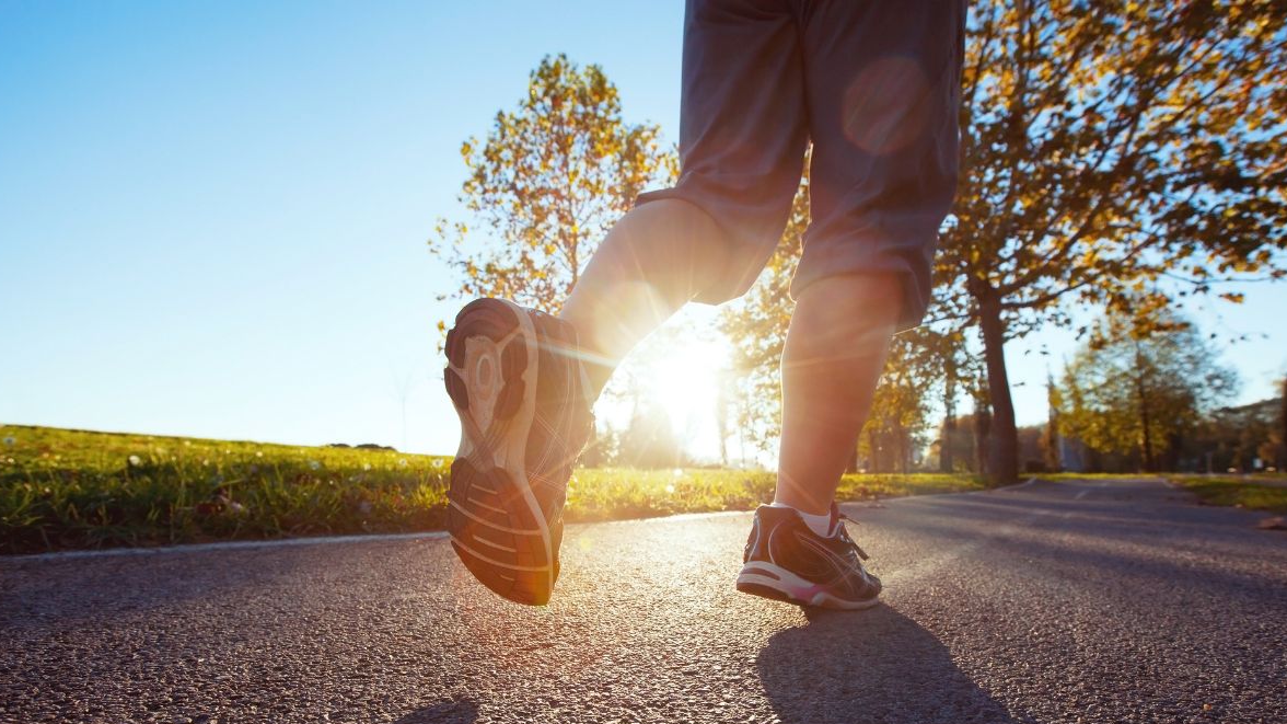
**how far apart the white shoe midsole at (795,586) and the black running shoe at (512,444)
In centimeters, please.**
The Euclidean distance from the white shoe midsole at (795,586) to the black running shoe at (512,444) measures 37.8 centimetres.

**Quick one: depth of the white shoe midsole at (795,586) (centimeters)?**
The picture puts the white shoe midsole at (795,586) at a depth of 96.1 centimetres.

**Depth reading at the black running shoe at (512,444) (centimeters)?**
The black running shoe at (512,444) is at a depth of 84.7 centimetres.

